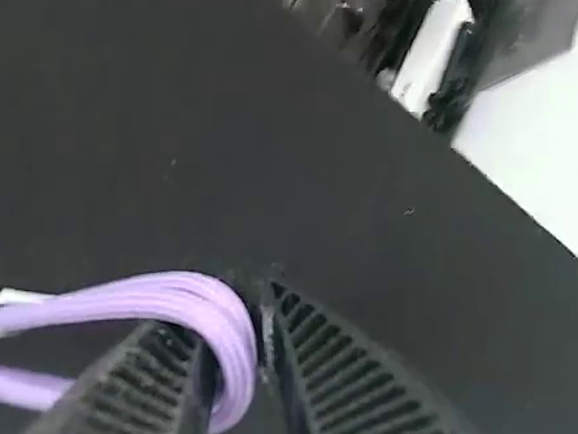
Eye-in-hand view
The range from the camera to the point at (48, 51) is 27 cm.
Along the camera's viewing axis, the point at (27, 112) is 26 cm out.
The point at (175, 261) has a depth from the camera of 27 cm.
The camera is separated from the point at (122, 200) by 27 cm.
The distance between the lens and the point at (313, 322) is 11 cm.
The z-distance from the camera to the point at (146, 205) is 27 cm.
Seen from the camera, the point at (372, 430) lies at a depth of 9 cm.
